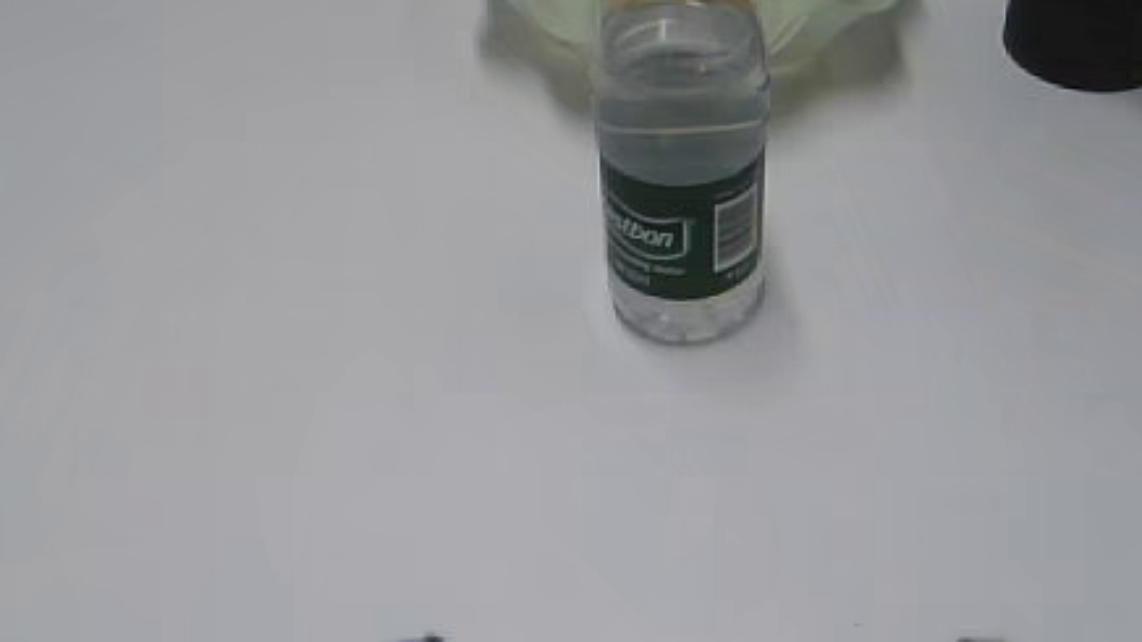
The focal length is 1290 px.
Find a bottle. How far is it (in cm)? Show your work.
Pixel: (679, 48)
Endpoints: (595, 91), (768, 91)
Span in the image = 768 - 595 = 173 px
Physical span ~ 5.5 cm
Distance = focal length * physical span / span in the image = 1290 * 5.5 / 173 = 41.0 cm
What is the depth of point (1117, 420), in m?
0.451
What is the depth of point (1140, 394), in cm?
45.9
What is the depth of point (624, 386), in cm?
46.5
